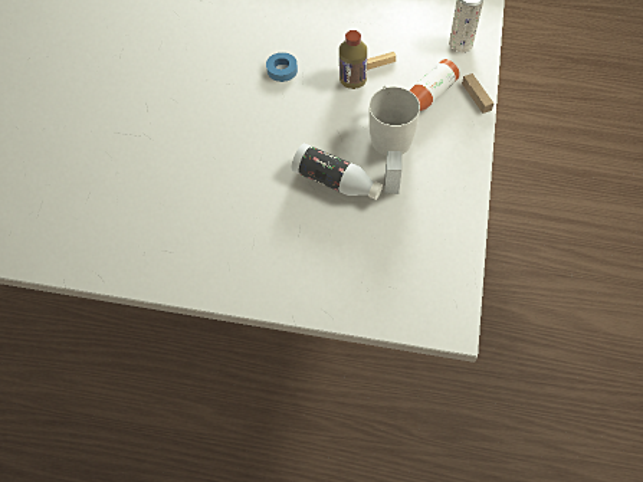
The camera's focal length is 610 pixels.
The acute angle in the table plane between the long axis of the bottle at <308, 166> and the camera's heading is 56 deg.
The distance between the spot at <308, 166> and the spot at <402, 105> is 0.220 m.
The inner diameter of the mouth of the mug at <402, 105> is 0.090 m.
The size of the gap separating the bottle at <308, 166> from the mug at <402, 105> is 0.064 m.
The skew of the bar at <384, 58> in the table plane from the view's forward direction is 75 deg.
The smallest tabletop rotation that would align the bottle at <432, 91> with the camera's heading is 47 deg.
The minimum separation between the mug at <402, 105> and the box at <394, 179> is 0.038 m.
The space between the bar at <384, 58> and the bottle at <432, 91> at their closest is 0.085 m.
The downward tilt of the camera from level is 62 deg.
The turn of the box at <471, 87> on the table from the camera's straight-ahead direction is 18 deg.
